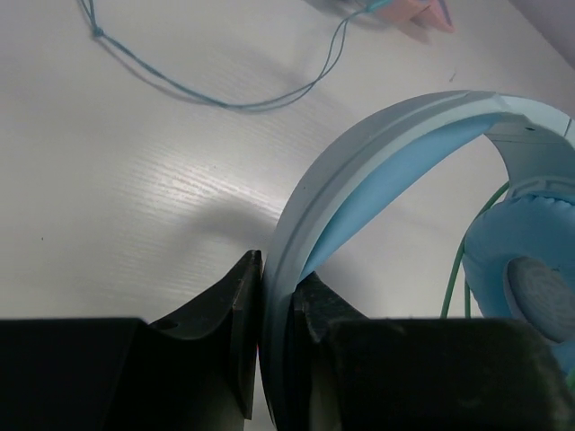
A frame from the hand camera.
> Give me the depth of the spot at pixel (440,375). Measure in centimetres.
The spot at pixel (440,375) appears at a camera distance of 3.0 cm.
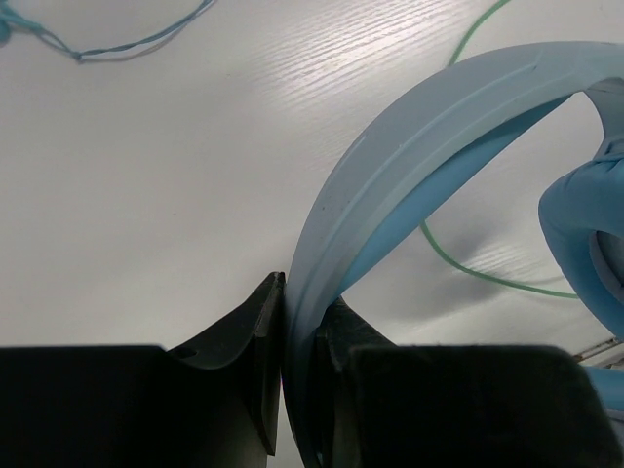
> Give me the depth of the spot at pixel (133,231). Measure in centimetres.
The spot at pixel (133,231) appears at a camera distance of 27.8 cm.
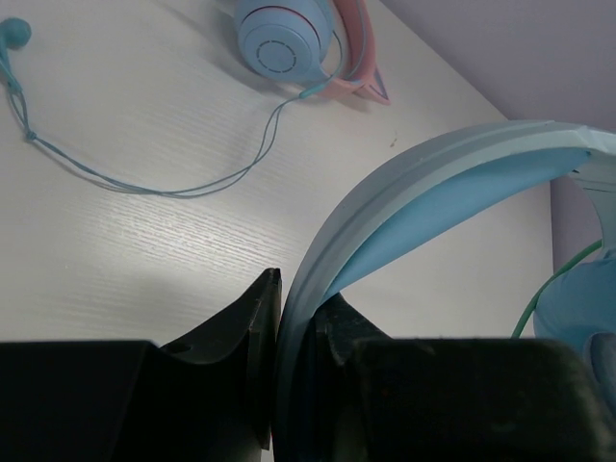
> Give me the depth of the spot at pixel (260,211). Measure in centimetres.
The spot at pixel (260,211) appears at a camera distance of 32.8 cm.
